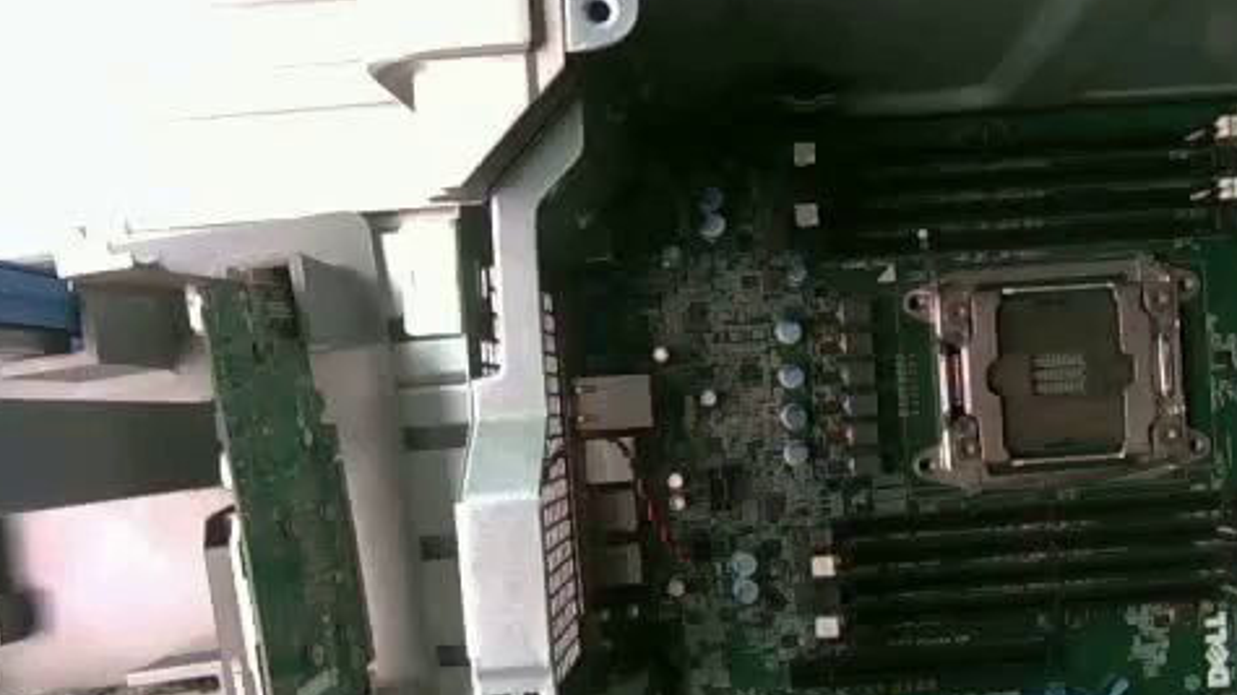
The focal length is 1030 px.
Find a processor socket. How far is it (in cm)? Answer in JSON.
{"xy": [1061, 368], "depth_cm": 35.1}
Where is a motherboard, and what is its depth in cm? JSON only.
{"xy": [1048, 475], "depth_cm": 35.2}
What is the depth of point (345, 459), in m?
0.363
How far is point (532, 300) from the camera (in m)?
0.218
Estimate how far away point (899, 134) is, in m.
0.351
